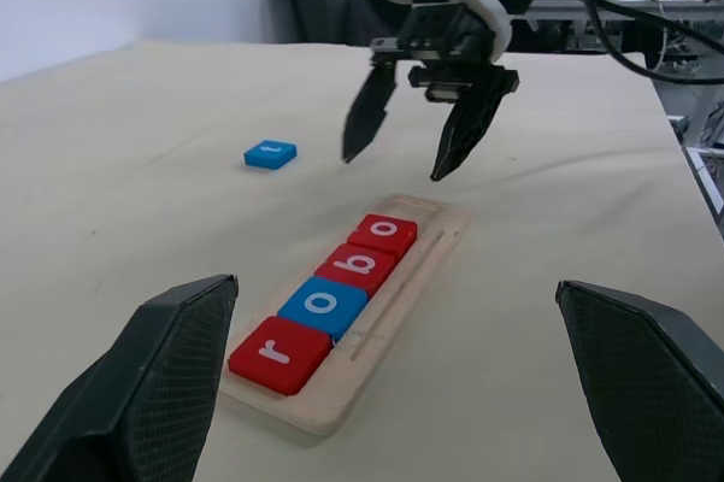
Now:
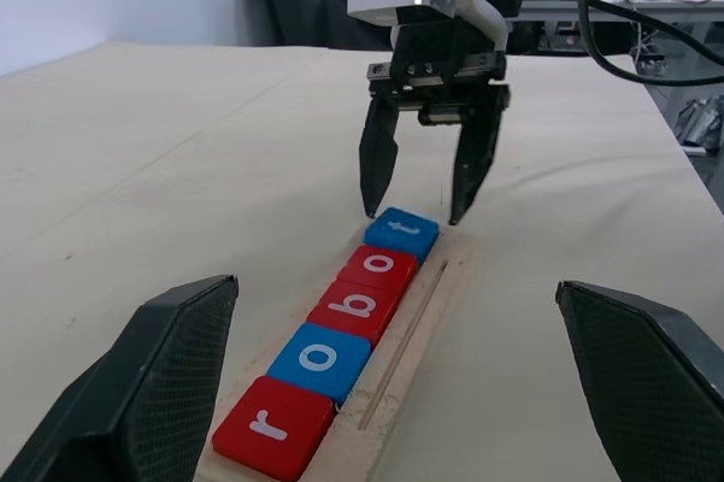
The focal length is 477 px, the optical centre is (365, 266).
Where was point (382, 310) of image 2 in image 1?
[380, 268]
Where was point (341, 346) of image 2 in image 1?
[341, 295]
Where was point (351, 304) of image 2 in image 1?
[353, 263]
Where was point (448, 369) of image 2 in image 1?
[435, 320]
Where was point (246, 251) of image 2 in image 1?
[263, 221]
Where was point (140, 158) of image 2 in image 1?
[171, 142]
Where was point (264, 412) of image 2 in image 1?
[272, 342]
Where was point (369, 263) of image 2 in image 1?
[375, 228]
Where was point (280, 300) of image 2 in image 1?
[291, 261]
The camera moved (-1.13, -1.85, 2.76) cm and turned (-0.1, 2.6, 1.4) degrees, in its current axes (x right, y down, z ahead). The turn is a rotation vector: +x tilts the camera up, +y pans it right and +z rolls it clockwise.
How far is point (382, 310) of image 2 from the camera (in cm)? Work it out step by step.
Match in image 1: (380, 268)
Lens distortion: small
With the camera's turn undone = (380, 268) rotated by (0.1, -2.6, -1.4) degrees = (358, 267)
Shift in y = 267 - 310 = -43 px
Pixels from centre = 267 - 266 = 1 px
Depth = (focal length * move down - pixels from centre * move ahead) / shift = (477 * (-1.85) - 1 * 2.76) / (-43) = (-882.45 - 2.76) / (-43) = -885.21 / (-43) = 20.6 cm
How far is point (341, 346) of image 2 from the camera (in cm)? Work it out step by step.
Match in image 1: (341, 295)
Lens distortion: small
With the camera's turn undone = (341, 295) rotated by (0.1, -2.6, -1.4) degrees = (320, 295)
Shift in y = 295 - 346 = -51 px
Pixels from centre = 295 - 266 = 29 px
Depth = (focal length * move down - pixels from centre * move ahead) / shift = (477 * (-1.85) - 29 * 2.76) / (-51) = (-882.45 - 80.04) / (-51) = -962.49 / (-51) = 18.9 cm
